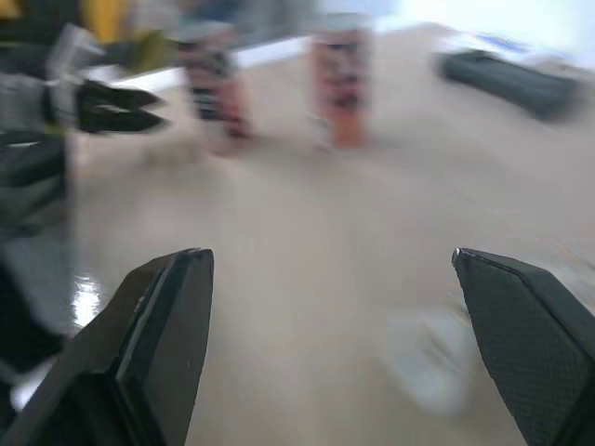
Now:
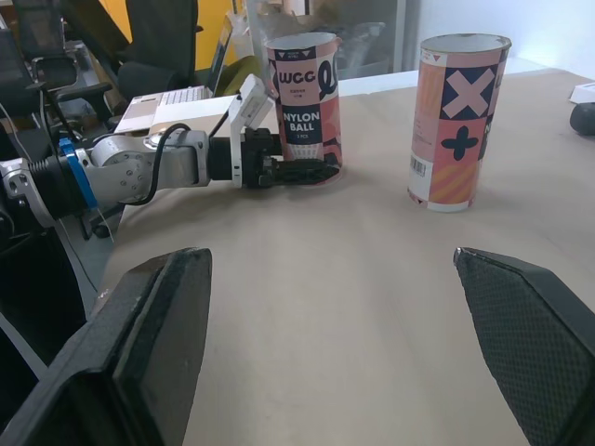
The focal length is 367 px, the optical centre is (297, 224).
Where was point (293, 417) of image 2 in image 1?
[247, 306]
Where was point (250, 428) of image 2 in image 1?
[218, 320]
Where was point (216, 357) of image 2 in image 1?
hidden
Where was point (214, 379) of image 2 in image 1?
hidden
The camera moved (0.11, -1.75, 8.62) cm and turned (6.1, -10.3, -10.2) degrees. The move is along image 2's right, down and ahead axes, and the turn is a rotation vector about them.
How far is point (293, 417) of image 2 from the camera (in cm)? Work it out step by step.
Match in image 1: (247, 306)
Lens distortion: small
With the camera's turn undone = (247, 306) rotated by (-6.1, 10.3, 10.2) degrees = (295, 342)
Disparity in y = 342 - 417 = -75 px
Pixels from centre = 342 - 224 = 118 px
Depth = (focal length * move down - pixels from centre * move ahead) / disparity = (367 * (-1.75) - 118 * 8.62) / (-75) = (-642.25 - 1017.16) / (-75) = -1659.41 / (-75) = 22.1 cm
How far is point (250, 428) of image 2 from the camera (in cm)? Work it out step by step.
Match in image 1: (218, 320)
Lens distortion: small
With the camera's turn undone = (218, 320) rotated by (-6.1, 10.3, 10.2) degrees = (264, 350)
Disparity in y = 350 - 428 = -78 px
Pixels from centre = 350 - 224 = 126 px
Depth = (focal length * move down - pixels from centre * move ahead) / disparity = (367 * (-1.75) - 126 * 8.62) / (-78) = (-642.25 - 1086.12) / (-78) = -1728.37 / (-78) = 22.2 cm
